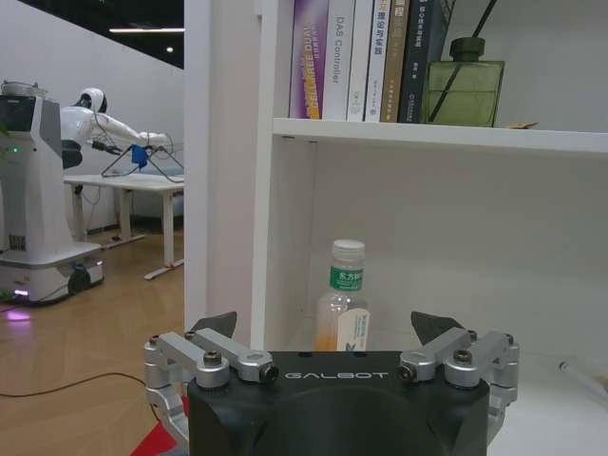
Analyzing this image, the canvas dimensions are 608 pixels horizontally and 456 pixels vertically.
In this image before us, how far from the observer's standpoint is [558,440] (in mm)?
435

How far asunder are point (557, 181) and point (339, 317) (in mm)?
412

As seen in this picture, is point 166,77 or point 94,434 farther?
point 166,77

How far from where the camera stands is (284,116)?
45.7 cm

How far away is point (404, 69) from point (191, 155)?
441 mm

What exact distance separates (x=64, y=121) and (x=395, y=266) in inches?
105.68

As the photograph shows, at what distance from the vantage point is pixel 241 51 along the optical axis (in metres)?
0.664

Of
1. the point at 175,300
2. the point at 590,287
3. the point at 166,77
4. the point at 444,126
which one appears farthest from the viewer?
the point at 166,77

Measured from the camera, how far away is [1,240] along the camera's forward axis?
2387 mm

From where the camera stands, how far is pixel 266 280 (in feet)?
1.518

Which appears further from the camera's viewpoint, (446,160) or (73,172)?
(73,172)

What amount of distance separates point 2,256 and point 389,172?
2613mm

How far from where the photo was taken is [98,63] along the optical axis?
13.194ft

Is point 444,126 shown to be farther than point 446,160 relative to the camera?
No

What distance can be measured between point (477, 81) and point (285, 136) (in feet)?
0.818

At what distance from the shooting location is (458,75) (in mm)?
468

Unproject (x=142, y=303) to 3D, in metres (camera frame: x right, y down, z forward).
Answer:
(-1.090, 0.471, 2.491)

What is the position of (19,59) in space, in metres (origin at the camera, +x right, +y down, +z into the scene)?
(-2.506, -1.526, 3.245)

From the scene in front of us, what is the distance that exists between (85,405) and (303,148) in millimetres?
1549

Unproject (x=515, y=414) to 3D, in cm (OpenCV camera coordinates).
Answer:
(26.9, 23.3, 47.5)

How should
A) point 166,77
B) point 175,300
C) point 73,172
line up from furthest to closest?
point 166,77 > point 73,172 > point 175,300

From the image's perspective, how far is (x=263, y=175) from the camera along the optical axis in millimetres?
434

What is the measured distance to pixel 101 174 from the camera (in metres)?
3.726
